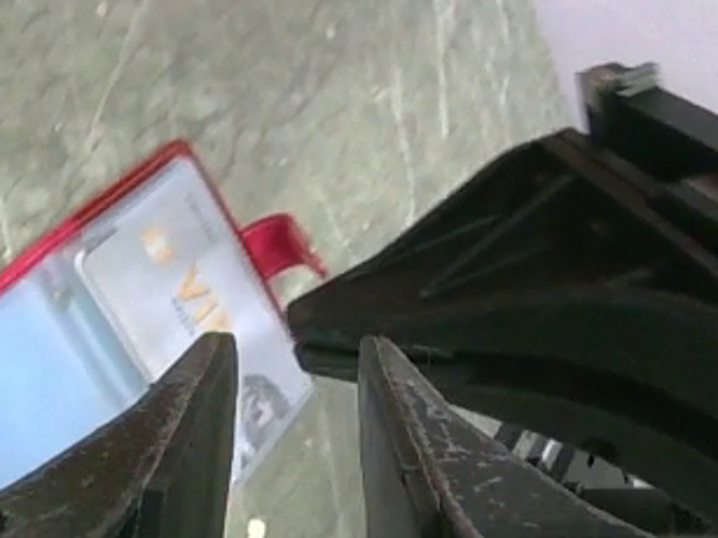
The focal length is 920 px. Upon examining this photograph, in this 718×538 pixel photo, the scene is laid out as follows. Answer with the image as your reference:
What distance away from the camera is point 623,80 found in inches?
8.51

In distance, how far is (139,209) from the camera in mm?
271

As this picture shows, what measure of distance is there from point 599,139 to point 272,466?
167 millimetres

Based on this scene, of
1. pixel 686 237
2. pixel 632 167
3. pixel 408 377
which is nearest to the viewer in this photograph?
pixel 408 377

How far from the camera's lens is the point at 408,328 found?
0.689 ft

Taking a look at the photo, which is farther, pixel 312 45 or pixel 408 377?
pixel 312 45

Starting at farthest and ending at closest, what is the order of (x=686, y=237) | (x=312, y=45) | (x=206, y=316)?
(x=312, y=45)
(x=206, y=316)
(x=686, y=237)

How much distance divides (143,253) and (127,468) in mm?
187

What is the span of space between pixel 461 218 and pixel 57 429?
120mm

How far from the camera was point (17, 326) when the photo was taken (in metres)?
0.237

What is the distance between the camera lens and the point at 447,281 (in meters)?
0.215

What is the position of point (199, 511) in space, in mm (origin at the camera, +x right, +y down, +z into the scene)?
(-18, 27, 103)

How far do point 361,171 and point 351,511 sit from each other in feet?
0.474

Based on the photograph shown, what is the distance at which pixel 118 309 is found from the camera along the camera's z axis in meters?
0.260

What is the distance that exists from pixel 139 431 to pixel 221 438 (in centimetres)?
2.6

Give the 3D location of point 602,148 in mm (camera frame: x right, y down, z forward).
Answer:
(57, -28, 217)

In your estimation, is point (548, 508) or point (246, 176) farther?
point (246, 176)

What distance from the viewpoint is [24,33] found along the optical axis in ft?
0.868

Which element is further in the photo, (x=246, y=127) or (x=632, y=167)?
(x=246, y=127)

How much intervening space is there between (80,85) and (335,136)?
13.6cm

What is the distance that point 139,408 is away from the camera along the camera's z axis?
0.107 metres

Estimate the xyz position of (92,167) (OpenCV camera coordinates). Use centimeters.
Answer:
(-8.3, -3.2, 27.8)

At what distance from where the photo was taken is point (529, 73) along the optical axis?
0.593m
